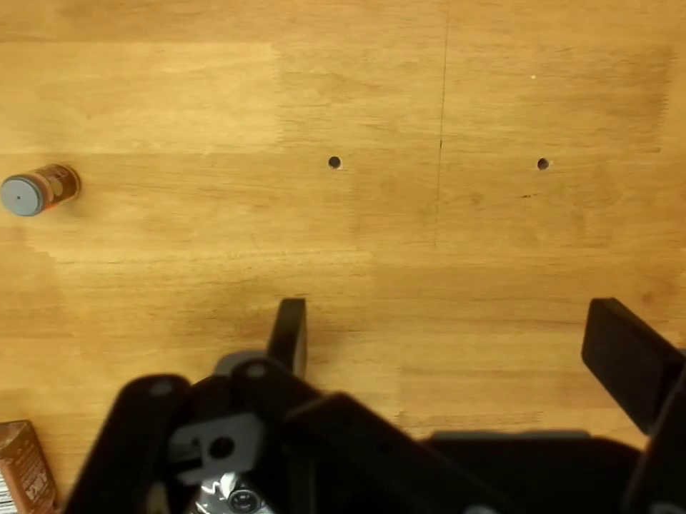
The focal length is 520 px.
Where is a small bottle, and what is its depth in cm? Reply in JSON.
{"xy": [41, 190], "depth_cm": 34.9}
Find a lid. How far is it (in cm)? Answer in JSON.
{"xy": [223, 492], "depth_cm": 39.9}
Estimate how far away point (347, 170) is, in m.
0.401
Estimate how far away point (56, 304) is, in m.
0.432
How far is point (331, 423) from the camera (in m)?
0.089
